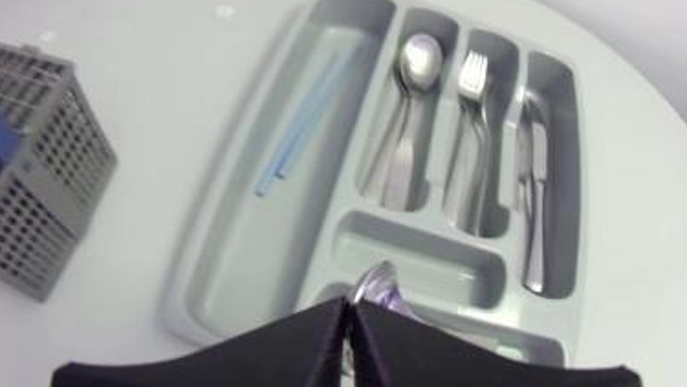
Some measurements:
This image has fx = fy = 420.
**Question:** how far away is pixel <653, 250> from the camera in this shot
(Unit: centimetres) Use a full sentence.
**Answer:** From the viewpoint of this photo, pixel <653, 250> is 35.2 cm away.

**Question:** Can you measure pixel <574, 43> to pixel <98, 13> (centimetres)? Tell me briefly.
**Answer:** The distance separating pixel <574, 43> and pixel <98, 13> is roughly 63.4 cm.

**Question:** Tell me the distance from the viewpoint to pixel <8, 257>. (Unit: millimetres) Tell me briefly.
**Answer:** Along the camera's viewing axis, pixel <8, 257> is 212 mm out.

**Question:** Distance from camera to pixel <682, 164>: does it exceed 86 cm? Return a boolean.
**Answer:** False

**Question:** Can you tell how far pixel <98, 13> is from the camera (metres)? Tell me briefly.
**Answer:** The range from the camera to pixel <98, 13> is 0.416 m.

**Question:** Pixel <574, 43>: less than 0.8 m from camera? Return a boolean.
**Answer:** True

